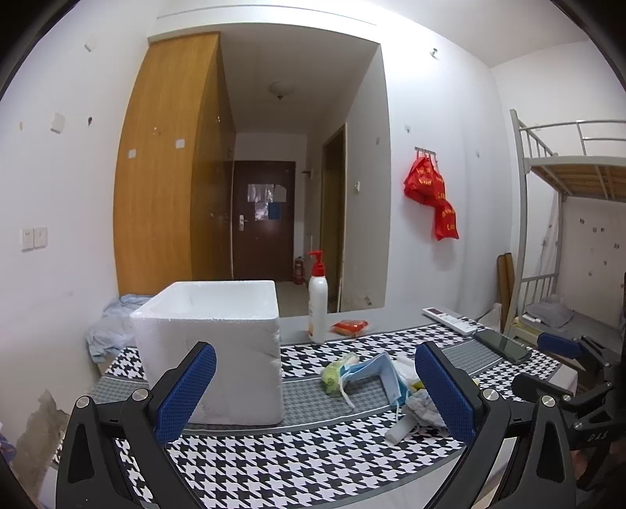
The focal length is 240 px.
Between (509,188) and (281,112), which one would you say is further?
(281,112)

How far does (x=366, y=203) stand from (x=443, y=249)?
70.7 cm

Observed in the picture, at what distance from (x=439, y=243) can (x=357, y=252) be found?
2.314 ft

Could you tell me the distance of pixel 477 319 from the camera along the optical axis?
1746 mm

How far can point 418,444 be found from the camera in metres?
0.229

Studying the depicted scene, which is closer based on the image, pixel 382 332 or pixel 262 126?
pixel 382 332

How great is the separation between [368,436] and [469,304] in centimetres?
209.0

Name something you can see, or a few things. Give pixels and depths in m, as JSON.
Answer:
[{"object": "box", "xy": [219, 345], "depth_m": 0.238}, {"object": "mask", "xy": [372, 372], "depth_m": 0.377}]

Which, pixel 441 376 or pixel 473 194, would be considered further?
pixel 473 194

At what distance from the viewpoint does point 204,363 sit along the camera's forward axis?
96 mm

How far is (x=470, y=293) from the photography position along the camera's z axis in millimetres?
1843

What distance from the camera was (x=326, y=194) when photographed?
2886mm

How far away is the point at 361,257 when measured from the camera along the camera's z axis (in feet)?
6.428

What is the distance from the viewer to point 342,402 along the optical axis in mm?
327

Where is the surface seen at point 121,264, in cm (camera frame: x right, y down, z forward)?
(-129.0, -5.0, 122.9)

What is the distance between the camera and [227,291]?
38.4 cm

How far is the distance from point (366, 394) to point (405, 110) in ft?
5.961

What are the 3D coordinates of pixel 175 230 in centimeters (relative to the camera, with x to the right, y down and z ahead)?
(-85.9, -25.7, 129.6)
